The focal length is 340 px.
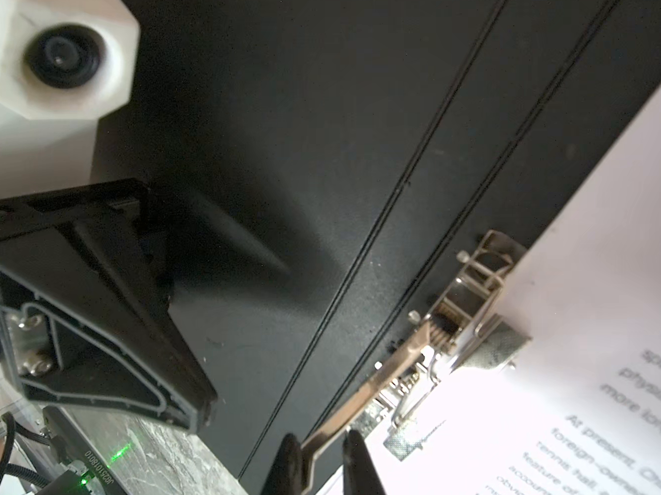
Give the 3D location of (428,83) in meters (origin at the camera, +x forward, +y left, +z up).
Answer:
(0.092, -0.026, 0.041)

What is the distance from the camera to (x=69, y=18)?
0.082m

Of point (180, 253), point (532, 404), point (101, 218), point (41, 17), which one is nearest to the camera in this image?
point (41, 17)

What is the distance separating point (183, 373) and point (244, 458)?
0.377 ft

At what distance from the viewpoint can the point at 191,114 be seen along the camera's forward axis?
0.137 m

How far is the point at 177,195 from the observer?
0.155 m

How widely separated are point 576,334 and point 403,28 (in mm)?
88

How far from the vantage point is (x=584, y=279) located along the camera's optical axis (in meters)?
0.085

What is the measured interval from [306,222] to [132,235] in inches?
2.69

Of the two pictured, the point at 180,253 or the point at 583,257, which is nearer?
the point at 583,257

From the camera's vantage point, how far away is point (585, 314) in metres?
0.086

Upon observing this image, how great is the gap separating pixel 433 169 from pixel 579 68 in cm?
3.6

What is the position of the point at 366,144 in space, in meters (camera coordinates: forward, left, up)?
(0.105, -0.011, 0.030)

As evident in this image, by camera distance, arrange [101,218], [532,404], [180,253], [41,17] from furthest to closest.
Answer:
[180,253] → [101,218] → [532,404] → [41,17]

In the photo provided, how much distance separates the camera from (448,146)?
0.094 metres

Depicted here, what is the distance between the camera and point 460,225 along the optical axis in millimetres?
98

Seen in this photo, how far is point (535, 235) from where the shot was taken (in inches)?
3.52

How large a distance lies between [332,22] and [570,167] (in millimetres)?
74

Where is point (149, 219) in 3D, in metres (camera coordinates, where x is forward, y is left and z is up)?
(0.163, 0.091, 0.013)

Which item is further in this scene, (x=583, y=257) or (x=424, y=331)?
(x=424, y=331)

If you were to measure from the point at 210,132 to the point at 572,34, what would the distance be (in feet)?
0.384

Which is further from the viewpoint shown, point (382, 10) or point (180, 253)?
point (180, 253)

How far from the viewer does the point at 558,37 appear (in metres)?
0.077
